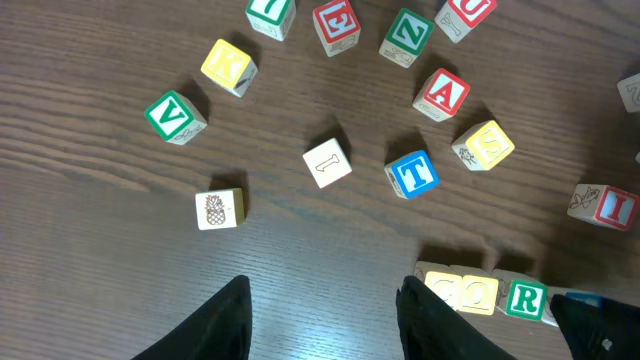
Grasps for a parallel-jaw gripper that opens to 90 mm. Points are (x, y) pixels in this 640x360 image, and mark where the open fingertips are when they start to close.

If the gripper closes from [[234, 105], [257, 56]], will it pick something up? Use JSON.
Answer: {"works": true}

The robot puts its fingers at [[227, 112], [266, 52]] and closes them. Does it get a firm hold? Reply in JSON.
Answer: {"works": true}

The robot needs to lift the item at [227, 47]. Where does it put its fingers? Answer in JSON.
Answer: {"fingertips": [[190, 80], [279, 72]]}

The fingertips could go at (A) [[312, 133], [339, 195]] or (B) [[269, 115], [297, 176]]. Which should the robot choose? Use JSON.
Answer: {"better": "A", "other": "slips"}

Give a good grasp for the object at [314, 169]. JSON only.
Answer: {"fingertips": [[300, 177], [353, 149]]}

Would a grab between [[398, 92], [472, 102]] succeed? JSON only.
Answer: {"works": true}

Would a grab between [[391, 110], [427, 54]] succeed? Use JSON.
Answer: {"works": false, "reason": "slips"}

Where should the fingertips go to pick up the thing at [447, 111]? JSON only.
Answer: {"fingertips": [[409, 82], [461, 115]]}

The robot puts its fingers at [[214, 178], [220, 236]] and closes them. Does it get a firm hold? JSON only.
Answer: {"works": true}

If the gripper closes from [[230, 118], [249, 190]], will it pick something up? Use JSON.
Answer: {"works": false, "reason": "finger_hits_object"}

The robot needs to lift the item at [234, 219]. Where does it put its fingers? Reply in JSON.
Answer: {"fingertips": [[194, 211], [255, 202]]}

